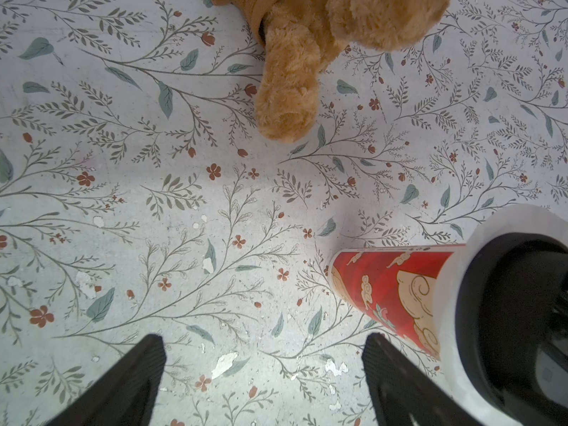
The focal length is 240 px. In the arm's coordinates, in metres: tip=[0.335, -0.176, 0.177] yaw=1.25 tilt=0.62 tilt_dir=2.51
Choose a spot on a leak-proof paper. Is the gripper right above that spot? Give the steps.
Leak-proof paper: pixel (520, 221)
Spot straight below the gripper: (235, 279)
Gap right in the image ≈ 0.138 m
Gap up in the image ≈ 0.049 m
Image right, in the arm's axes = (cos(yaw), sin(yaw)) = (cos(1.25), sin(1.25)) = (0.315, 0.949)
Image up, in the arm's axes = (-sin(yaw), cos(yaw)) = (-0.949, 0.315)
Move = gap right × image right + gap up × image up = 0.138 × (0.315, 0.949) + 0.049 × (-0.949, 0.315) = (-0.003, 0.146) m
Target = tip + move = (0.335, -0.176) + (-0.003, 0.146) = (0.332, -0.030) m
Distance to move = √((-0.003)² + 0.146²) = 0.146 m
Lined up (within 0.02 m)? 0.146 ≥ 0.02, so no
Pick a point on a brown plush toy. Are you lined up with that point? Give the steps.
Brown plush toy: pixel (291, 92)
Spot straight below the gripper: (235, 279)
Gap right in the image ≈ 0.043 m
Gap up in the image ≈ 0.166 m
Image right, in the arm's axes = (cos(yaw), sin(yaw)) = (cos(1.25), sin(1.25)) = (0.315, 0.949)
Image up, in the arm's axes = (-sin(yaw), cos(yaw)) = (-0.949, 0.315)
Move = gap right × image right + gap up × image up = 0.043 × (0.315, 0.949) + 0.166 × (-0.949, 0.315) = (-0.144, 0.093) m
Target = tip + move = (0.335, -0.176) + (-0.144, 0.093) = (0.191, -0.083) m
Distance to move = √((-0.144)² + 0.093²) = 0.171 m
Lined up (within 0.02 m)? 0.171 ≥ 0.02, so no
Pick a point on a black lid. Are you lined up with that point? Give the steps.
Black lid: pixel (498, 295)
Spot straight below the gripper: (235, 279)
Gap right in the image ≈ 0.113 m
Gap up in the image ≈ 0.014 m (measured in the arm's xy plane; from this camera angle, the point appears below the landing spot)
Image right, in the arm's axes = (cos(yaw), sin(yaw)) = (cos(1.25), sin(1.25)) = (0.315, 0.949)
Image up, in the arm's axes = (-sin(yaw), cos(yaw)) = (-0.949, 0.315)
Move = gap right × image right + gap up × image up = 0.113 × (0.315, 0.949) + 0.014 × (-0.949, 0.315) = (0.022, 0.112) m
Target = tip + move = (0.335, -0.176) + (0.022, 0.112) = (0.357, -0.064) m
Distance to move = √(0.022² + 0.112²) = 0.114 m
Lined up (within 0.02 m)? 0.114 ≥ 0.02, so no
